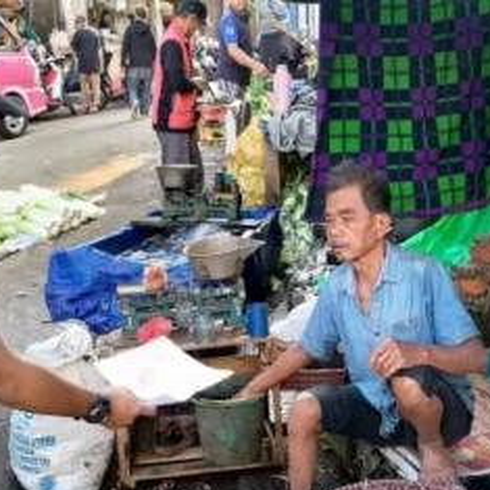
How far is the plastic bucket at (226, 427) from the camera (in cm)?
395.9
